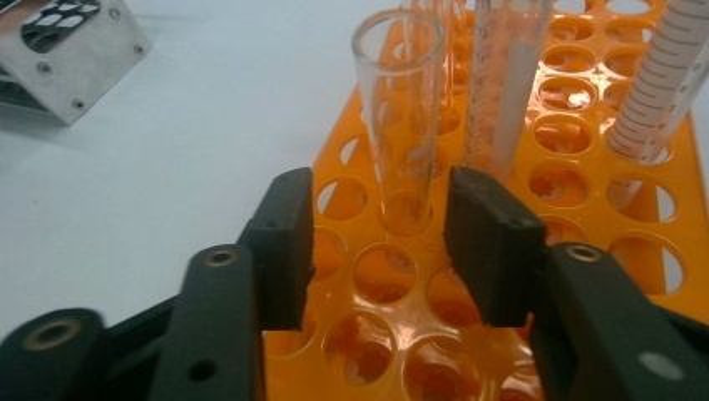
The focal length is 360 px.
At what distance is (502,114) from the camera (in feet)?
0.326

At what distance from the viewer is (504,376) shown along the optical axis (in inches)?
3.44

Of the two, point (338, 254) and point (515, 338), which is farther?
point (338, 254)

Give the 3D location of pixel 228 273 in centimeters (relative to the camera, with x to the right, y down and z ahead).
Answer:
(-2.3, 1.3, 6.6)

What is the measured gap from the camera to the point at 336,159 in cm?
13.7

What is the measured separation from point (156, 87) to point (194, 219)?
144 millimetres

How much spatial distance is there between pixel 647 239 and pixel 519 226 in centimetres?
5.8

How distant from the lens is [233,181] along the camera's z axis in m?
0.207

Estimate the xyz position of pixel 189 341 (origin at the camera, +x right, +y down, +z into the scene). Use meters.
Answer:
(-0.023, 0.020, 0.051)

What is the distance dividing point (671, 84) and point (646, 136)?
0.018 meters

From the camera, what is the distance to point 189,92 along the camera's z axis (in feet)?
0.873

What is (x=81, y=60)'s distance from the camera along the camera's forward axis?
0.865 feet

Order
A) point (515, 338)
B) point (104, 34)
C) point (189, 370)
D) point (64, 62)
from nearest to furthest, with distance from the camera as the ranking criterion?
point (189, 370) → point (515, 338) → point (64, 62) → point (104, 34)

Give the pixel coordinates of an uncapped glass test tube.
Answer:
(402, 117)

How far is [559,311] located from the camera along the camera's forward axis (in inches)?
2.40

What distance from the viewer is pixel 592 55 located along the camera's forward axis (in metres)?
0.148

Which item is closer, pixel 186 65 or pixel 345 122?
pixel 345 122

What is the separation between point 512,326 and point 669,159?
86mm
